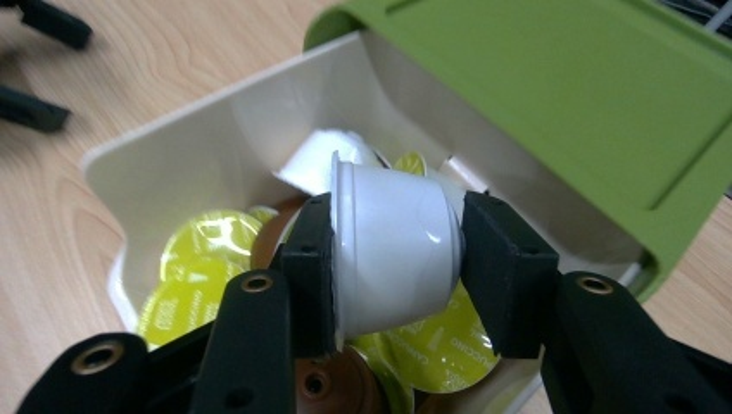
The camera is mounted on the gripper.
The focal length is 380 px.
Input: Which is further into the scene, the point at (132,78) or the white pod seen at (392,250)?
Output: The point at (132,78) is more distant.
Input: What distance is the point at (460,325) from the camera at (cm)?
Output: About 12.8 centimeters from the camera.
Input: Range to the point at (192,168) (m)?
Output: About 0.147 meters from the camera.
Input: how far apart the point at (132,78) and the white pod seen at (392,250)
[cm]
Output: My estimate is 29.4 centimeters.
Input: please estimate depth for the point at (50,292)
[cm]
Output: Its depth is about 20.4 centimeters.
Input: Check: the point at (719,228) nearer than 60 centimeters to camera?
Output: yes
